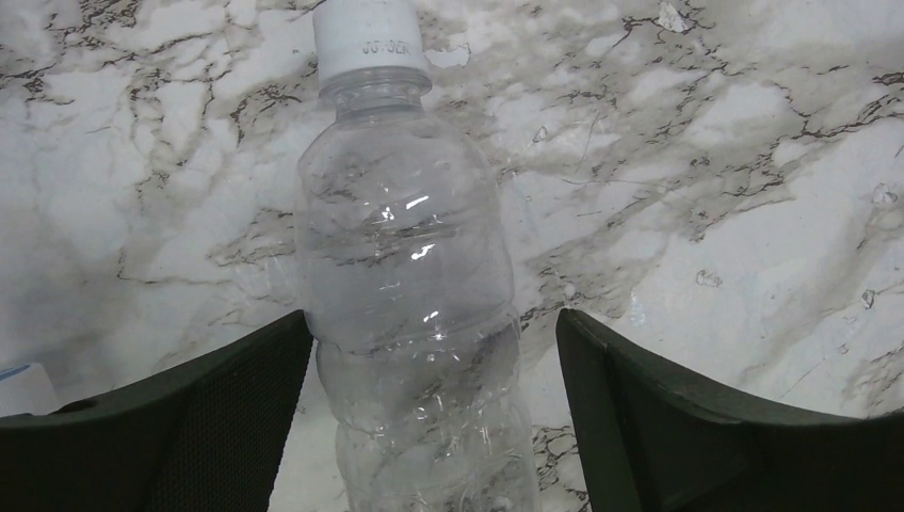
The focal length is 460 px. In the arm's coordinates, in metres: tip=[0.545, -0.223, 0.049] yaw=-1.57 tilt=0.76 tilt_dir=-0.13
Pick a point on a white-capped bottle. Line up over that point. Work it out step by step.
White-capped bottle: pixel (393, 152)
Going straight down, the gripper lands at: (427, 300)
Error right in the image ≈ -0.011 m
Error up in the image ≈ 0.051 m
Image right, in the arm's axes = (cos(yaw), sin(yaw)) = (cos(-1.57), sin(-1.57)) = (0.001, -1.000)
Image up, in the arm's axes = (-sin(yaw), cos(yaw)) = (1.000, 0.001)
Move = error right · image right + error up · image up = -0.011 · (0.001, -1.000) + 0.051 · (1.000, 0.001) = (0.051, 0.011) m
Goal = tip + move = (0.545, -0.223) + (0.051, 0.011) = (0.596, -0.212) m
Distance to move = √(0.051² + 0.011²) = 0.052 m
Lined up before the move (within 0.02 m)? 0.052 ≥ 0.02, so no
